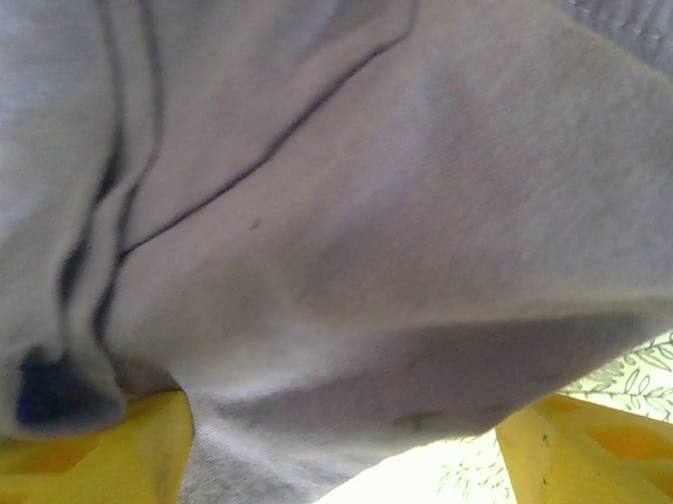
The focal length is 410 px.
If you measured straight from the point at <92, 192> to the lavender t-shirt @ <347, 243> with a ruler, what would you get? 2.0 inches
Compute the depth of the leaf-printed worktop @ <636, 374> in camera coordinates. 3.7 inches
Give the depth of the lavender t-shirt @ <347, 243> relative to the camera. 3.1 inches
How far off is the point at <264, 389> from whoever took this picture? 3.6 inches
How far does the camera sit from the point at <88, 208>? 3.1 inches
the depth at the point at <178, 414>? 3.4 inches
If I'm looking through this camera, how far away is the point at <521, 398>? 3.3 inches
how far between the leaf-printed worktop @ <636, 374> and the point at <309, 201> 3.4 inches
